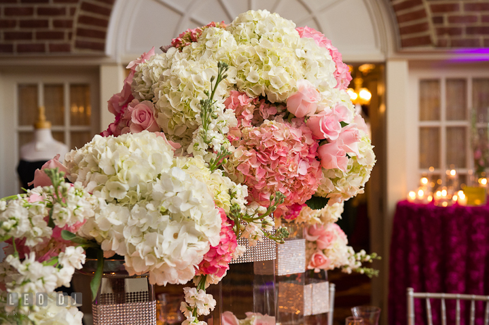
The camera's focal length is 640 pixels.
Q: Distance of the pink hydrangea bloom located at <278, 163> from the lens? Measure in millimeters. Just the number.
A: 1256
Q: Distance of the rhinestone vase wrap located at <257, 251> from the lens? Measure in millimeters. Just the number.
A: 1350
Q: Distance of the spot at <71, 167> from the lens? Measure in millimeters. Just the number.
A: 1158
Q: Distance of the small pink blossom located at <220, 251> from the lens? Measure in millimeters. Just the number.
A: 1118
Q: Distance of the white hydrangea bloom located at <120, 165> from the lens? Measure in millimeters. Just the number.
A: 1069
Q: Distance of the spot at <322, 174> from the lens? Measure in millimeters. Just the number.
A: 1348
